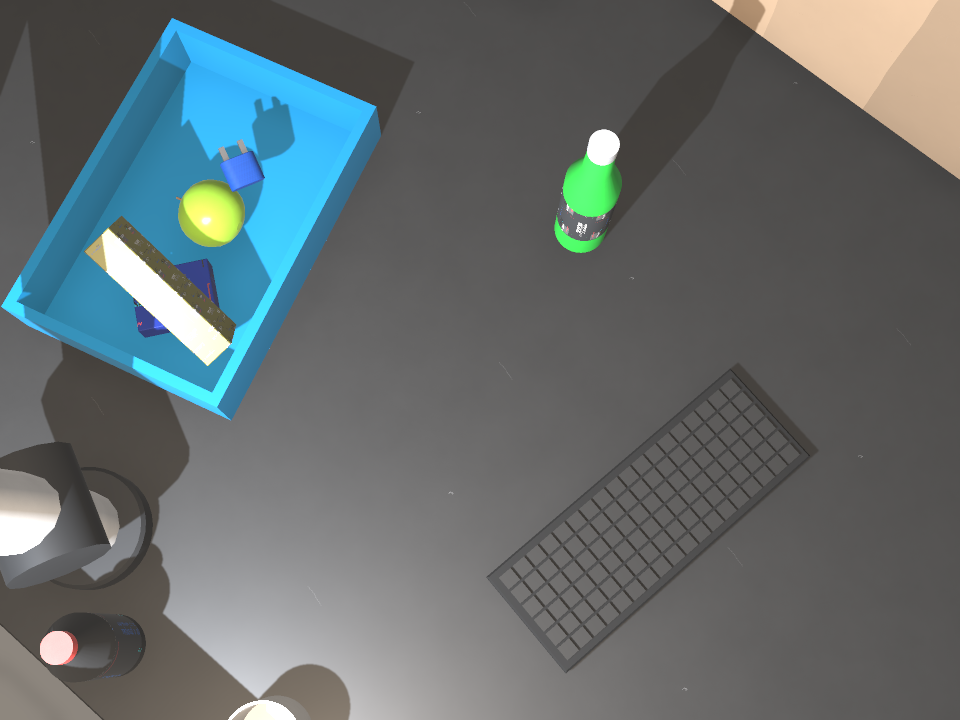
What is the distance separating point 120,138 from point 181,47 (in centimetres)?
13.6

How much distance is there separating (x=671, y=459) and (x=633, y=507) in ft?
0.224

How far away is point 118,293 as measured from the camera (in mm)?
1267

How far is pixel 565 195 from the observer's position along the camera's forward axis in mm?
1173

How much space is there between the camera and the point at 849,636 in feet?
3.903

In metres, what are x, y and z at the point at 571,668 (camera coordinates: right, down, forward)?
(0.096, 0.324, 1.166)

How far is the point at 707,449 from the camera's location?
1222 mm

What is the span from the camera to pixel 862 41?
48.85 inches

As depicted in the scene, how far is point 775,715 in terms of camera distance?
46.04 inches

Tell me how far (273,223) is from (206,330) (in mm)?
194

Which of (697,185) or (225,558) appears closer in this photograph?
(225,558)

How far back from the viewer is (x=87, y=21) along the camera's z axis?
1351mm

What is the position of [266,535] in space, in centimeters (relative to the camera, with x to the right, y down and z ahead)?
(-23.2, 19.1, 120.7)

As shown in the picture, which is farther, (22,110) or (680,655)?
(22,110)

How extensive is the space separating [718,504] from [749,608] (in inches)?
4.54

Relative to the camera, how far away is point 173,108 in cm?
132.2

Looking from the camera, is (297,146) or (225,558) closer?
(225,558)

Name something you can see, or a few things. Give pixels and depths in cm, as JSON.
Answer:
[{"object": "plug", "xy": [241, 168], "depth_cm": 122.1}, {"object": "keyboard", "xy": [647, 519], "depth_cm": 120.3}]
